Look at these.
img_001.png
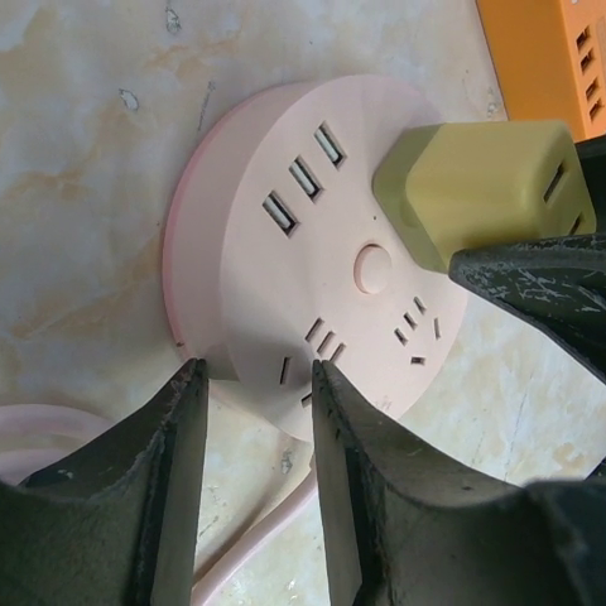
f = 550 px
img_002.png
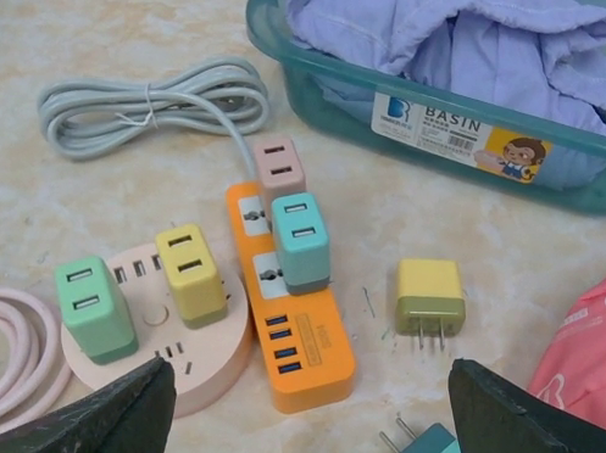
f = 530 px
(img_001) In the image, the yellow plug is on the right.
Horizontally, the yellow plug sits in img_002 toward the left.
